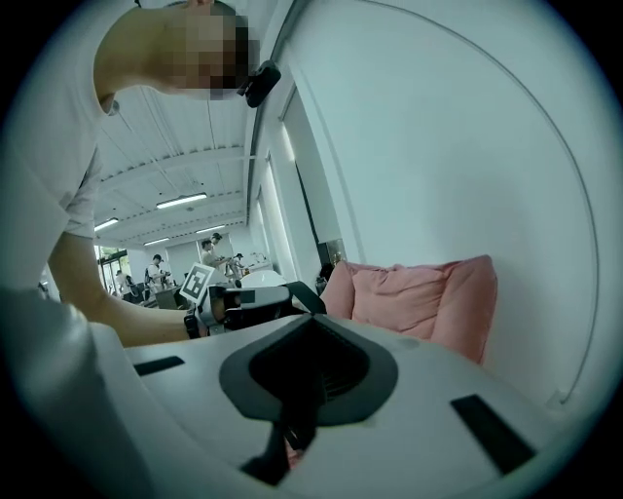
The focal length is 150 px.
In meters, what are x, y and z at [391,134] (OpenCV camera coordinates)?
(0.254, -0.364, 0.383)

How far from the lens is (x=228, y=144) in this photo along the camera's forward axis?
1.96 metres

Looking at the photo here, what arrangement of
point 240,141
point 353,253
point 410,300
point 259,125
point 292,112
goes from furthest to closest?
point 240,141 → point 259,125 → point 292,112 → point 353,253 → point 410,300

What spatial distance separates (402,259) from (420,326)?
234mm

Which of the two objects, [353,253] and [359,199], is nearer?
[359,199]

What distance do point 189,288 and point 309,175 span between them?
4.437 ft

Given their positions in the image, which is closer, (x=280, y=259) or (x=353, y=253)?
(x=353, y=253)

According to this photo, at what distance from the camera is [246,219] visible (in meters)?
4.24

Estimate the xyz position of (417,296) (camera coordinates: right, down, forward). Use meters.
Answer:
(0.296, 0.149, 0.362)

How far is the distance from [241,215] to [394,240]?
178.20 inches

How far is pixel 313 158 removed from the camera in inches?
45.94

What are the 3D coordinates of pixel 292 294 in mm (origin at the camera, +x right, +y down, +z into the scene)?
(-35, 78, 223)

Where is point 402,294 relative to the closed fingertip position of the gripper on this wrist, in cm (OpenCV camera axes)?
(27.6, 10.0, 29.3)

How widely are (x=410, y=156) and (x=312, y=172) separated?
3.321 feet

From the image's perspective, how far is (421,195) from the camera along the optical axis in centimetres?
36.9

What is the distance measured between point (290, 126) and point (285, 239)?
1.57 meters

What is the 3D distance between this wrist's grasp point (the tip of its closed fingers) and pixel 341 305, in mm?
579

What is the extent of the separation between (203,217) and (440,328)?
5.42 meters

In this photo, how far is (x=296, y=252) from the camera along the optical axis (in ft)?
4.71

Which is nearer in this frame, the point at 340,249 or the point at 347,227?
the point at 347,227

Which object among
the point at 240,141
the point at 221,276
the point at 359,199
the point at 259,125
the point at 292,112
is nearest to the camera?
the point at 221,276

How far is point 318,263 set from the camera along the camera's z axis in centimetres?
153.6

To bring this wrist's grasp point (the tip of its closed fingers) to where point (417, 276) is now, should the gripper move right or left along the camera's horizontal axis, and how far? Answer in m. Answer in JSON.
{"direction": "right", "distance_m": 0.315}

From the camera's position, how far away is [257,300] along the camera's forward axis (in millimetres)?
205

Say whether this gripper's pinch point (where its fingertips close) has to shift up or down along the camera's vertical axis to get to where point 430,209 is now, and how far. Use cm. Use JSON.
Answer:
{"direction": "up", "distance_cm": 15.7}

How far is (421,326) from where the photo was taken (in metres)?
0.33

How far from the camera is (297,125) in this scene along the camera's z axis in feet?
4.01
